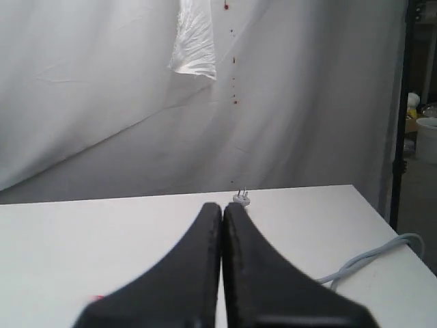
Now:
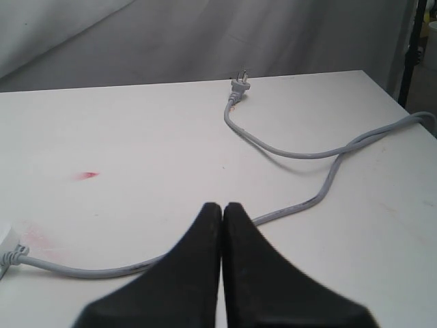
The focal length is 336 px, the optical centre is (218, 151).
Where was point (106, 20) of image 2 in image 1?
[122, 133]
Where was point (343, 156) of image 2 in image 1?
[338, 282]
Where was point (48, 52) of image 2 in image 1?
[66, 159]
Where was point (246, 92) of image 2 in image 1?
[246, 207]
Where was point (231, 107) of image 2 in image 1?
hidden
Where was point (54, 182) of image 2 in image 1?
[66, 306]
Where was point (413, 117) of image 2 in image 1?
[401, 239]
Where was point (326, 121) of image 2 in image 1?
[321, 240]
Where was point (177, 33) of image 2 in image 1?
[184, 143]
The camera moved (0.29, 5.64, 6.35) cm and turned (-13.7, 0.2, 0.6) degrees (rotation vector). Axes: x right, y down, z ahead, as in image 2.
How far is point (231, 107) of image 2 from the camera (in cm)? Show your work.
Match in image 1: hidden, so can't triangulate
Depth by eye ≈ 57.7 cm
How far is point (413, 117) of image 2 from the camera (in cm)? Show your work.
Match in image 1: (401, 239)
Lens distortion: small
With the camera's turn undone = (401, 239) rotated by (13.7, -0.2, -0.6) degrees = (394, 155)
Disparity in y = 155 − 117 = 38 px
Pixels from centre = 155 − 151 = 4 px
Depth = (focal length × move down − pixels from centre × move ahead) / disparity = (336 × 5.64 − 4 × 6.35) / 38 = (1895.04 − 25.4) / 38 = 1869.64 / 38 = 49.2 cm
